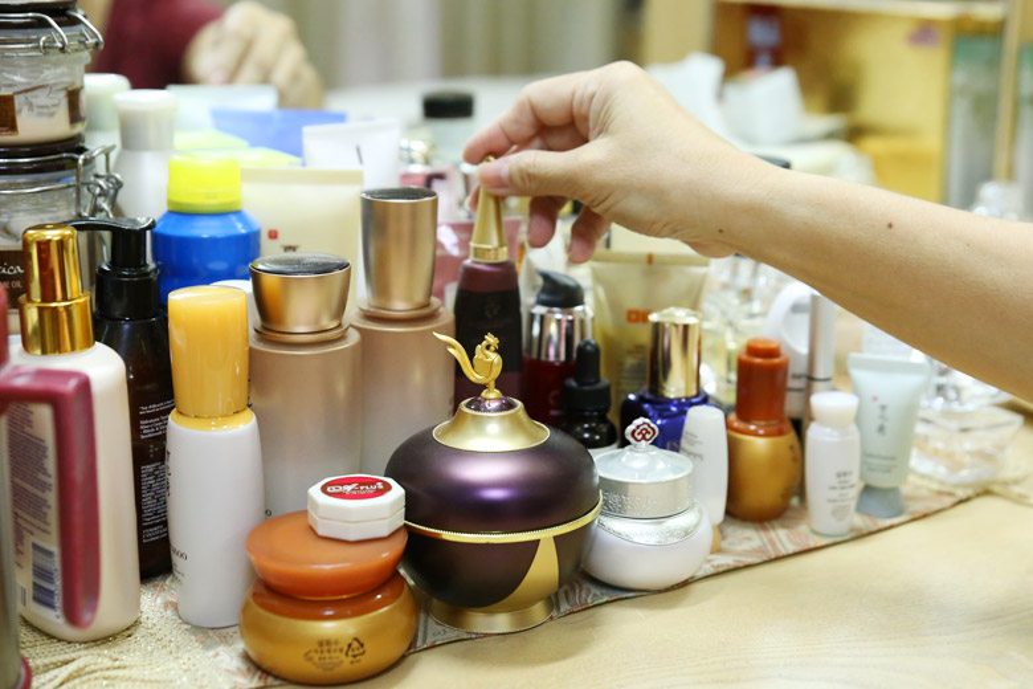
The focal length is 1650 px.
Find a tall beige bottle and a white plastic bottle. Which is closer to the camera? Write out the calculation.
Tall beige bottle: pixel (401, 322), depth ~ 80.0 cm
White plastic bottle: pixel (39, 452), depth ~ 69.3 cm
Compare the depths: 69.3 < 80.0
Answer: white plastic bottle
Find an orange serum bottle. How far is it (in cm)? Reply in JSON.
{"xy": [762, 436], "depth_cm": 86.0}
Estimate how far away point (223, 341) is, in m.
0.710
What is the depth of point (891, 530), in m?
0.874
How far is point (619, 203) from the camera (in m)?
0.852
